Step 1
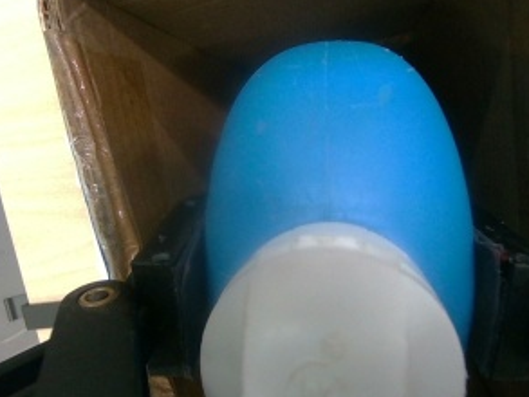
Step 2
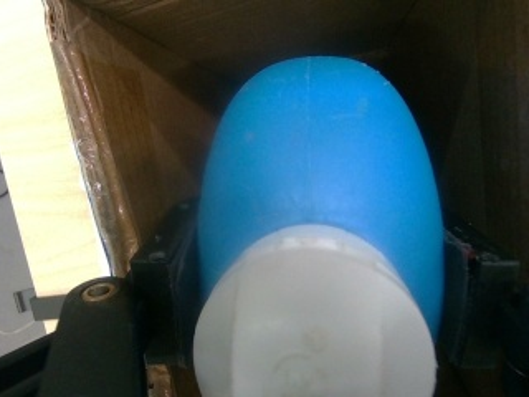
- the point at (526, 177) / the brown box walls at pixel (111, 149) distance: 3.8 inches
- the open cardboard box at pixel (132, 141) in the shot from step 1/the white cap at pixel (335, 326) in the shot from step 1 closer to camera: the white cap
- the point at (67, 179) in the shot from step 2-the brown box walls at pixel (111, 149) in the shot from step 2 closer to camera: the brown box walls at pixel (111, 149) in the shot from step 2
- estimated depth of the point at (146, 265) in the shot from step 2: 2.7 inches
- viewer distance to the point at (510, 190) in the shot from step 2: 3.4 inches
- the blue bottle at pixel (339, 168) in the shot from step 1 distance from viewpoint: 3.0 inches
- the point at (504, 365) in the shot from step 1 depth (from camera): 3.0 inches
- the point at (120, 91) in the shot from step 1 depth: 3.8 inches
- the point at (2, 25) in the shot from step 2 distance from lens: 11.1 inches
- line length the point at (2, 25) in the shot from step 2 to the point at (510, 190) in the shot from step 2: 14.0 inches
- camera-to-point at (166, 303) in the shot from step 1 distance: 3.0 inches
